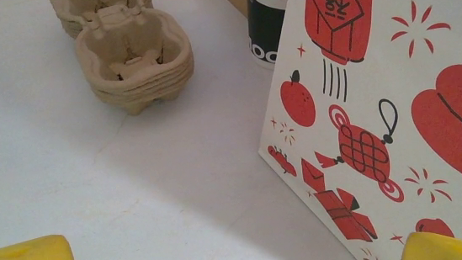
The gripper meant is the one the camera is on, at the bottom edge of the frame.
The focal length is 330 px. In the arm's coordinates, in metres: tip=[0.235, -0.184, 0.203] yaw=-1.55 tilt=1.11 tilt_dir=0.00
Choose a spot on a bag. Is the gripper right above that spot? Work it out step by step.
Bag: pixel (380, 129)
Spot straight below the gripper: below the image
Offset right in the image: about 0.078 m
Offset up in the image: about 0.074 m
Image right, in the arm's axes = (cos(yaw), sin(yaw)) = (cos(-1.55), sin(-1.55)) = (0.021, -1.000)
Image up, in the arm's axes = (-sin(yaw), cos(yaw)) = (1.000, 0.021)
Move = offset right * image right + offset up * image up = 0.078 * (0.021, -1.000) + 0.074 * (1.000, 0.021) = (0.076, -0.076) m
Target = tip + move = (0.235, -0.184) + (0.076, -0.076) = (0.311, -0.260) m
Length of the move = sqrt(0.076^2 + (-0.076)^2) = 0.107 m
Lined up (within 0.02 m)? 0.107 >= 0.02, so no
